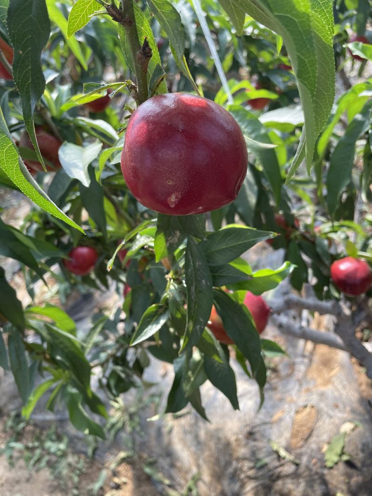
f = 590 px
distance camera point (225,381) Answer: approx. 55.8 centimeters
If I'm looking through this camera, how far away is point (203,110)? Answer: approx. 40.2 centimeters
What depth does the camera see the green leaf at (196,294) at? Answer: approx. 47.5 centimeters
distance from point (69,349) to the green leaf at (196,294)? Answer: approx. 24.1 centimeters
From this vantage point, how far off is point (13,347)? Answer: approx. 64.9 centimeters
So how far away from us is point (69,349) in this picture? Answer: approx. 65.7 centimeters
